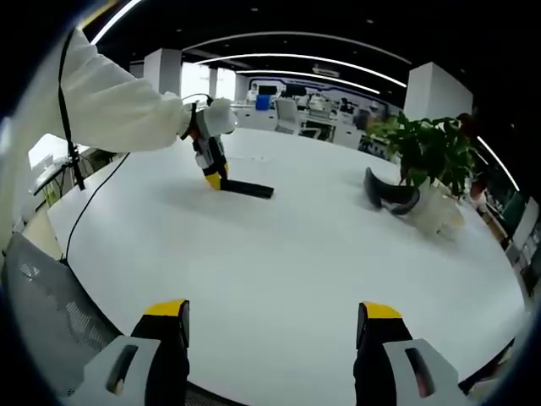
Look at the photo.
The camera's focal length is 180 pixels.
Question: What distance is there between point (272, 86) and point (349, 348) (cm)?
Answer: About 540 cm.

Question: What distance is there between point (155, 262) and point (269, 265) (cm)?
Answer: About 18 cm.

Question: What distance is there between point (132, 182) and point (285, 139) (cm)?
Answer: About 73 cm.

